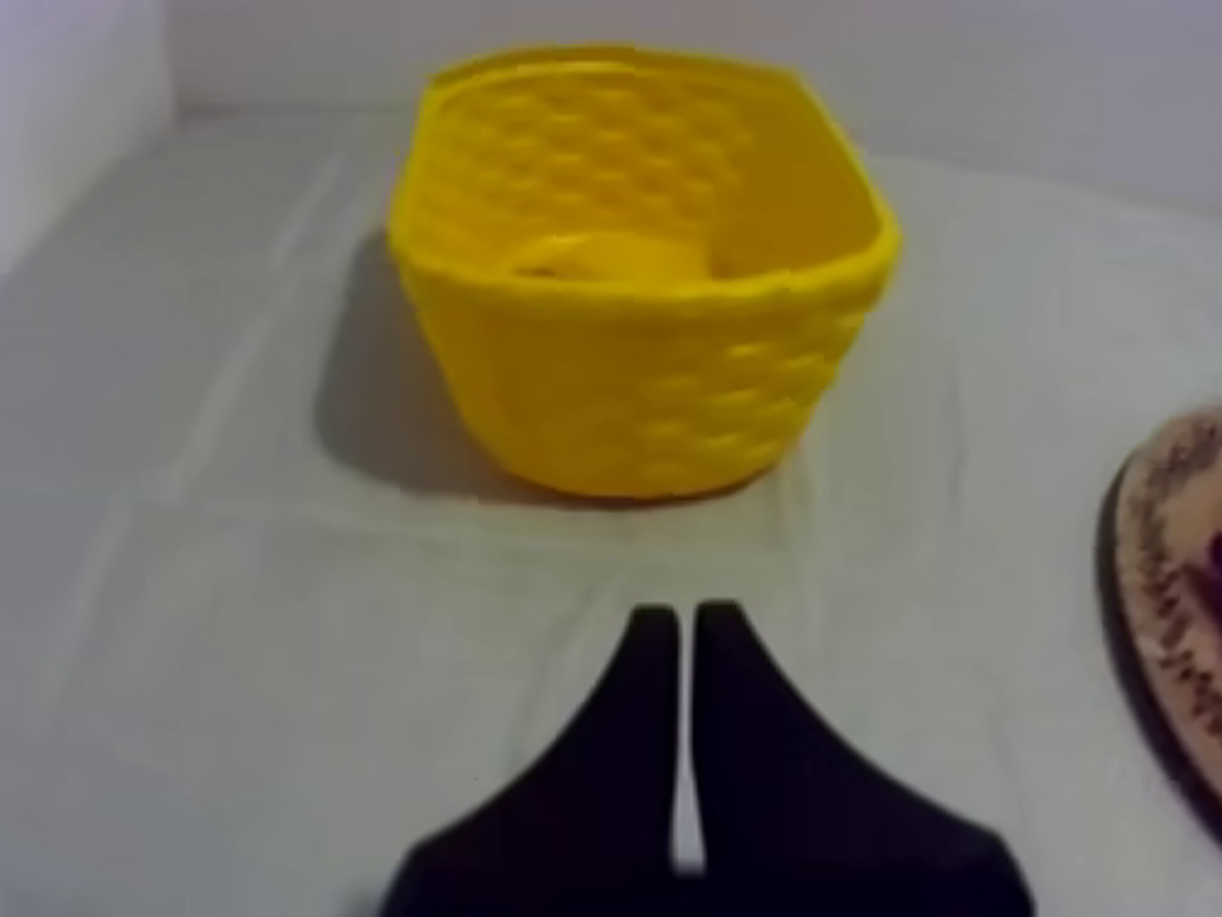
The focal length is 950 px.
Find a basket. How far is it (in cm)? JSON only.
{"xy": [635, 293], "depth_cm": 29.6}
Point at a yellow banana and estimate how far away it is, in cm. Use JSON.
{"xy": [596, 254], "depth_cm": 51.2}
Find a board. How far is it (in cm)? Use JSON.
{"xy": [1220, 610], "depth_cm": 35.9}
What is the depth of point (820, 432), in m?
0.440
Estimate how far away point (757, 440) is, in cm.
37.2
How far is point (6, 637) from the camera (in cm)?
30.1
